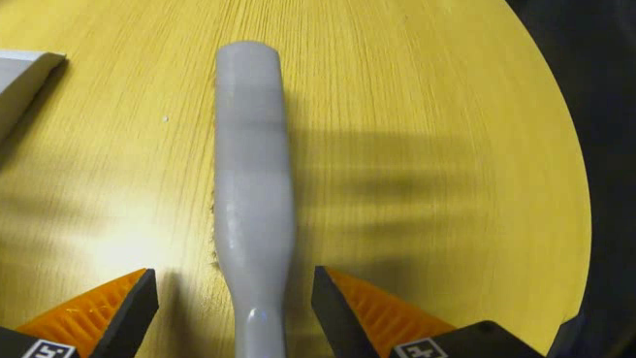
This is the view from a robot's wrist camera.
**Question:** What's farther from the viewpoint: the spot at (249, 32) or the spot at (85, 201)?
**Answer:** I'd go with the spot at (249, 32).

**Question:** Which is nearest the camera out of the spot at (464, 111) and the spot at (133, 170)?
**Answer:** It's the spot at (133, 170).

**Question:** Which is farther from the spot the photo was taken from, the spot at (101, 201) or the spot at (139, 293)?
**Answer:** The spot at (101, 201) is farther.

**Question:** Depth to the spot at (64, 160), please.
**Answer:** It's roughly 143 mm from the lens.

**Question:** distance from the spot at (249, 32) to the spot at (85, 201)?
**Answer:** That's roughly 171 mm.

